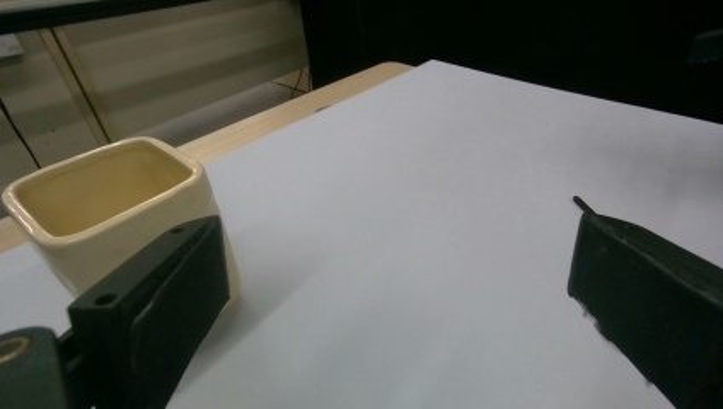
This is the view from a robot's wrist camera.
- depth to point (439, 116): 50.1 centimeters
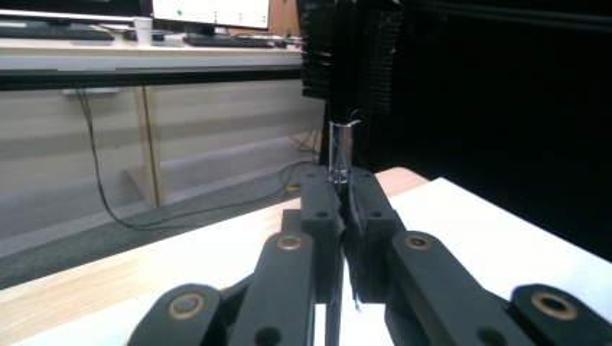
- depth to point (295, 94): 178.7 centimeters
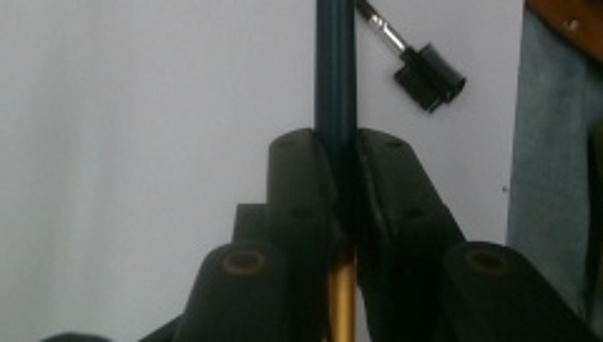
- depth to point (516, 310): 6.0 centimeters
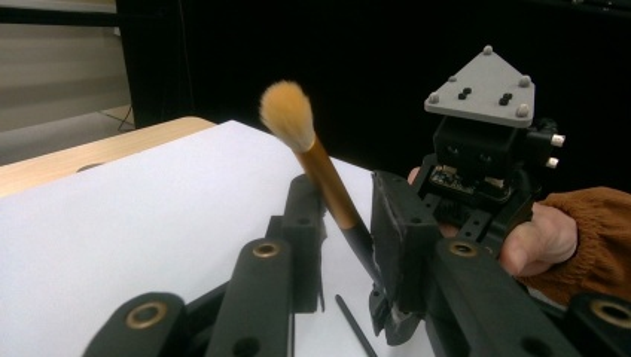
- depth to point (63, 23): 93.9 centimeters
